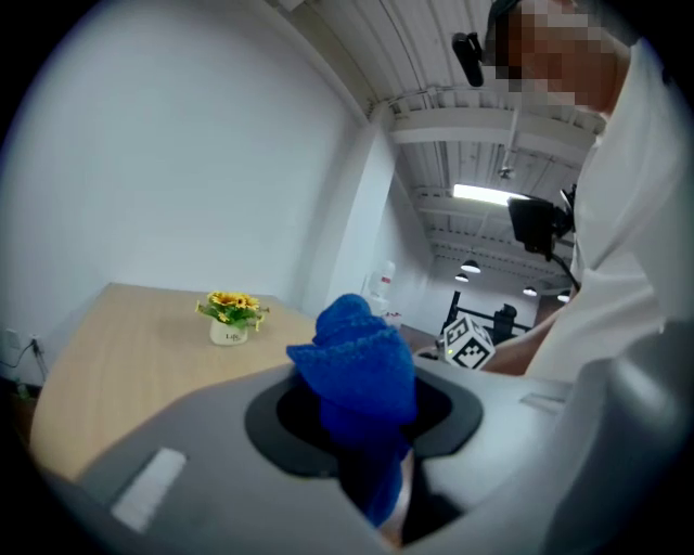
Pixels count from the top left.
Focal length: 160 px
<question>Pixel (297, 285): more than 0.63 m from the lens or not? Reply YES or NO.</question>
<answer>YES.</answer>
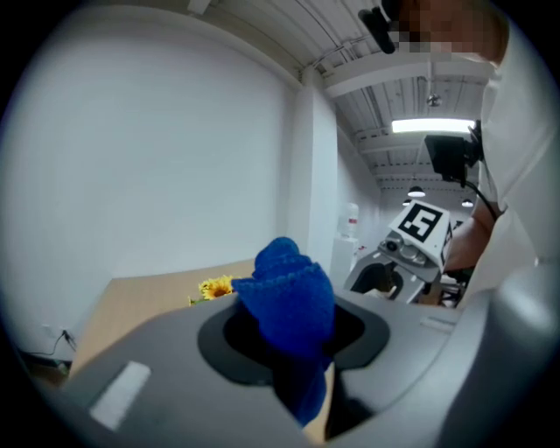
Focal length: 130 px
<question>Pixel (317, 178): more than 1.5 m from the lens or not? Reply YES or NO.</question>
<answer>NO.</answer>
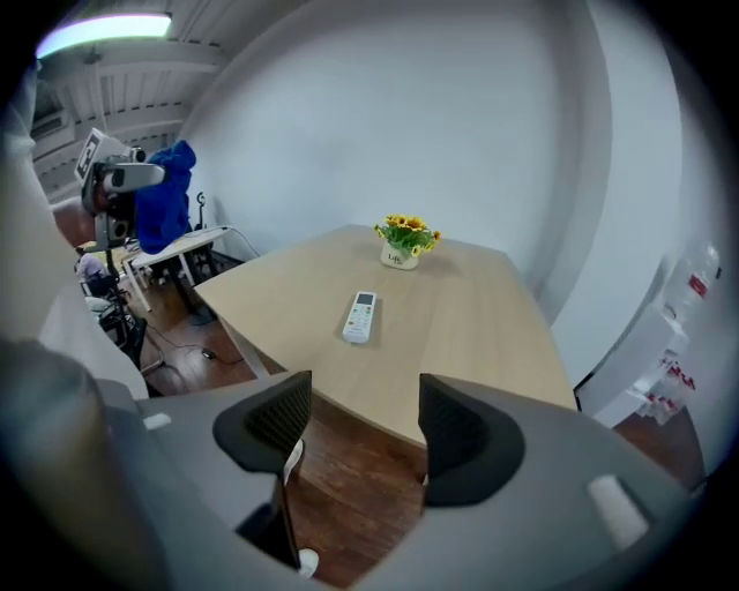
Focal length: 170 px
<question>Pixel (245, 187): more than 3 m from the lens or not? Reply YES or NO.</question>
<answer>NO.</answer>
